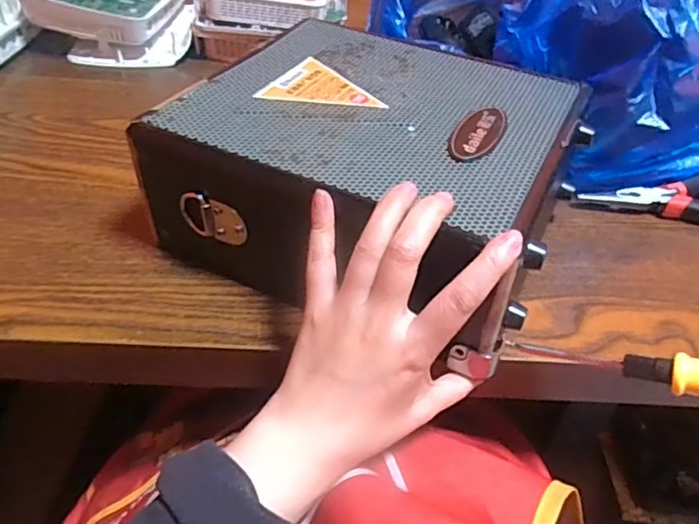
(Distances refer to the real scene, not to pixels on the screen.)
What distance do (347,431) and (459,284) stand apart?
0.291ft

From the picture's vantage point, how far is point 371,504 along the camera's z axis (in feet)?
0.903

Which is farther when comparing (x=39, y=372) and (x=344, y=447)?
(x=39, y=372)

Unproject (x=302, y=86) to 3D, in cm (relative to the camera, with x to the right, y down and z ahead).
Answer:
(-3.0, -11.6, 37.9)

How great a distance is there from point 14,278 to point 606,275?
0.388 m

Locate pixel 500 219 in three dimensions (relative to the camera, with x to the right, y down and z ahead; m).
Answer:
(0.075, -0.021, 0.282)

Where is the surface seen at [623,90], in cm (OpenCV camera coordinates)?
(19.7, -12.4, 40.1)

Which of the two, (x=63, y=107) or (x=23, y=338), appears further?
(x=63, y=107)

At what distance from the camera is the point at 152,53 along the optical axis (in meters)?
0.584

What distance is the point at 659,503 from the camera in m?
0.951

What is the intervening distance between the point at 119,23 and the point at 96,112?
0.334 feet

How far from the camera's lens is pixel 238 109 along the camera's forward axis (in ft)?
1.161

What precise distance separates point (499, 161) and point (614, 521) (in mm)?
853

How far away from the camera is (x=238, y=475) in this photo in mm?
260

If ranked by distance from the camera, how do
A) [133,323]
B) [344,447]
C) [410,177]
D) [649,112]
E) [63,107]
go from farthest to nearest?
[63,107]
[649,112]
[133,323]
[410,177]
[344,447]

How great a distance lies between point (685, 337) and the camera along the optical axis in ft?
1.177

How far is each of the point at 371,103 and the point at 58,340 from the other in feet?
0.763

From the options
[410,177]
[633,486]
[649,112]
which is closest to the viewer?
[410,177]

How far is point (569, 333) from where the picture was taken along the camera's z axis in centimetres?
35.8

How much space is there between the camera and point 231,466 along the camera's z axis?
265mm

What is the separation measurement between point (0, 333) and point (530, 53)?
433 millimetres

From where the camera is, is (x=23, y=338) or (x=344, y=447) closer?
(x=344, y=447)

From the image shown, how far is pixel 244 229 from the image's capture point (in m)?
0.341
